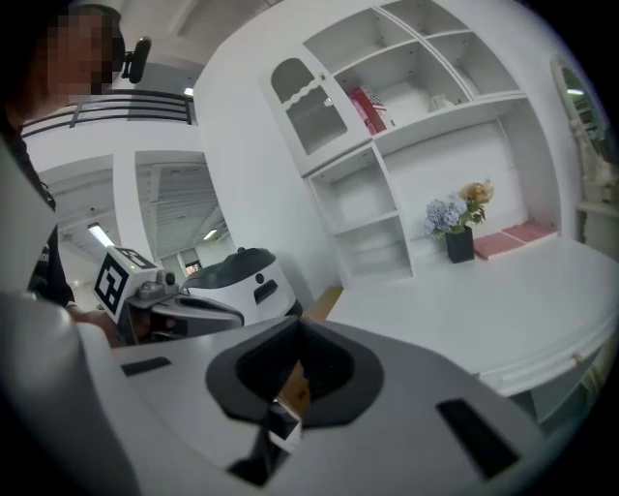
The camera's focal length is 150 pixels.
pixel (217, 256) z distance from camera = 5.523 metres
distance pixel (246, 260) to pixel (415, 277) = 0.753 metres
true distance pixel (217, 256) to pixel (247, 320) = 5.925 metres
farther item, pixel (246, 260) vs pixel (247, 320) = pixel (246, 260)
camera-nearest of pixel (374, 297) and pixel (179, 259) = pixel (374, 297)
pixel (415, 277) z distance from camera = 0.450 metres
